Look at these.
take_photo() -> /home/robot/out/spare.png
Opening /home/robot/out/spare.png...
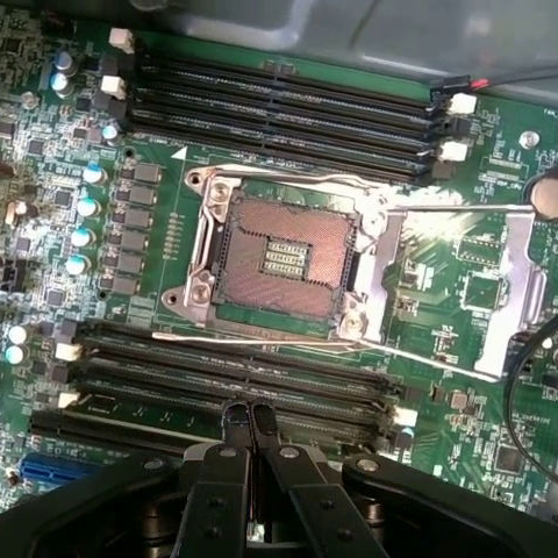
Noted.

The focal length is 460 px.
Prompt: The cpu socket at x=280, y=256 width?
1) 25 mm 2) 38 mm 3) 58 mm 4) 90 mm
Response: 3

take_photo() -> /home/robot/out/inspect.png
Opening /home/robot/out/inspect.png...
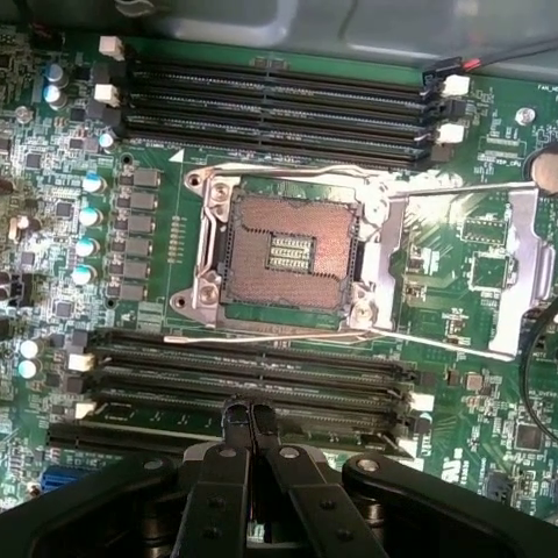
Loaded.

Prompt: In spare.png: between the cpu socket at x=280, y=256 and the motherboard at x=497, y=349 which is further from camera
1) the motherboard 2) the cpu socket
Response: 2

